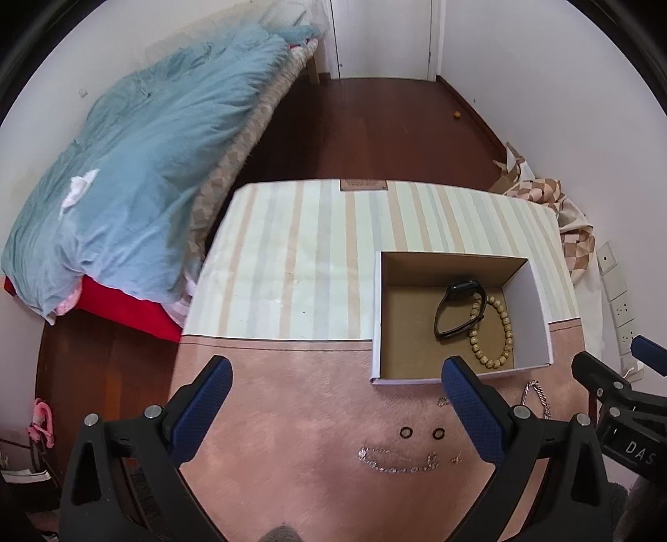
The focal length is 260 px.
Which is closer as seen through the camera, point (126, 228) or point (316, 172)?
point (126, 228)

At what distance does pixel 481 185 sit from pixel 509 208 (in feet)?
2.712

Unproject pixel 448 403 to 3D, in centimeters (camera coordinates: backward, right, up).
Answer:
(-23.5, 12.2, -13.0)

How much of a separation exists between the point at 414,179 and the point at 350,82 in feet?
4.615

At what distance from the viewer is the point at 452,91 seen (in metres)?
1.439

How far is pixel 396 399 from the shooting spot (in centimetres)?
24.5

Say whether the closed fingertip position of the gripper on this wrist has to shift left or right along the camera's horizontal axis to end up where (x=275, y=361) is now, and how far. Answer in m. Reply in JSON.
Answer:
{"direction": "left", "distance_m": 0.067}

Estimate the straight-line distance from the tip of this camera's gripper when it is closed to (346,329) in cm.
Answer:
15.7

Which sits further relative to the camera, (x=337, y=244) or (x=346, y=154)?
(x=346, y=154)

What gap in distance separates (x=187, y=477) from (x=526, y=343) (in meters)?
0.432

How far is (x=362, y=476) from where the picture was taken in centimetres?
20.9

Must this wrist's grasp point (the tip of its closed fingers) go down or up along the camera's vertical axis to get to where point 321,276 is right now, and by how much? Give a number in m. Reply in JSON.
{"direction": "up", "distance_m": 0.043}

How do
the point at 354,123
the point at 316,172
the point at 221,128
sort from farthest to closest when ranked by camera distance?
the point at 354,123
the point at 316,172
the point at 221,128

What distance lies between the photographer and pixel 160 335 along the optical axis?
0.540 metres

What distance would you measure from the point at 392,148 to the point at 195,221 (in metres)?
1.072

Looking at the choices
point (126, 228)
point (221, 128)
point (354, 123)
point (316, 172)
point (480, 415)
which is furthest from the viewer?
point (354, 123)

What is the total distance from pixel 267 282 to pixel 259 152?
1.189 metres

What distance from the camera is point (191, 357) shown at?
0.282m

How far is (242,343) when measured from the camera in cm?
28.7

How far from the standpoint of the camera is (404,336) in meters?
0.273

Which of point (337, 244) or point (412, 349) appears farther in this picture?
point (337, 244)

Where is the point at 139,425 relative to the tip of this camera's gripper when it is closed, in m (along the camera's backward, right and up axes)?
(0.078, -0.060, -0.009)

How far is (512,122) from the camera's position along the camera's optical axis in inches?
34.52

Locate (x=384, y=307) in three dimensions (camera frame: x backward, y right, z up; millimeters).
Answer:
(-290, 56, -28)

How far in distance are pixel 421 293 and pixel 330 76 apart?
233.2 cm

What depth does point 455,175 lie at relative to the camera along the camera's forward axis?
1.029 meters

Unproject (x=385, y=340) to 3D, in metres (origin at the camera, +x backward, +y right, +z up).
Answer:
(-0.273, 0.055, -0.063)
